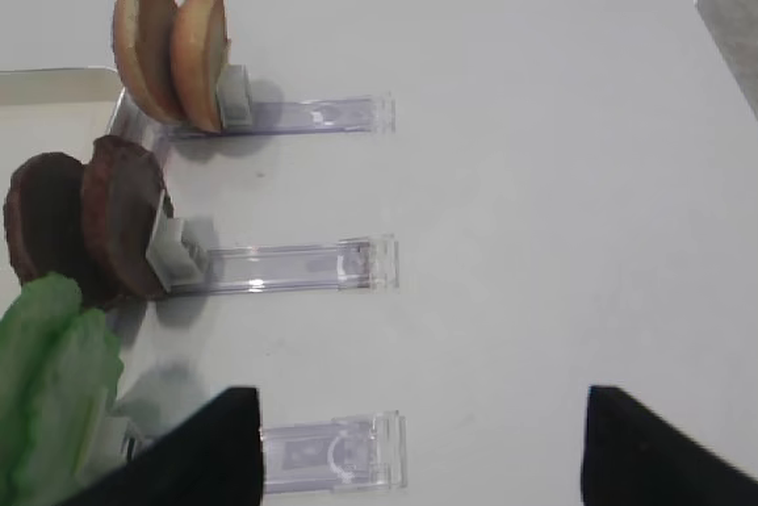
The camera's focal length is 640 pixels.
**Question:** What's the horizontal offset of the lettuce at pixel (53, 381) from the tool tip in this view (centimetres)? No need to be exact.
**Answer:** left by 14

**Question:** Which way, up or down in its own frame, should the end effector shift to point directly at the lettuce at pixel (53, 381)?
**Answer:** down

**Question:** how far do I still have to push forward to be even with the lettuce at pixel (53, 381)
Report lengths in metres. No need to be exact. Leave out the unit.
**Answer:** 0.12

